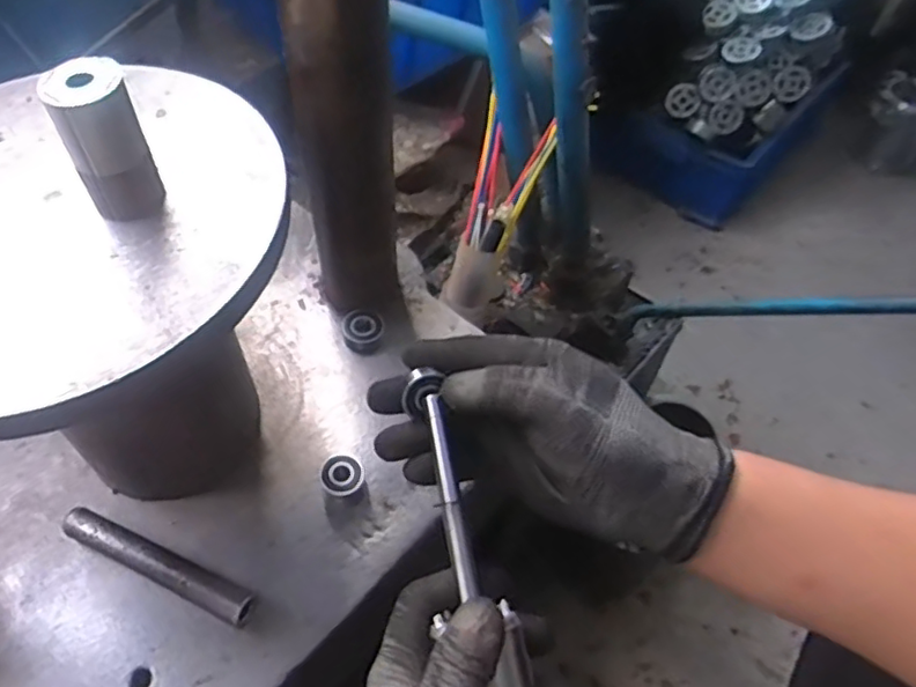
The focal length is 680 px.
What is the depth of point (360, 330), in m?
0.550
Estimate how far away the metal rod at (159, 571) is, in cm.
44.6
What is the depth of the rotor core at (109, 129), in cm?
33.4
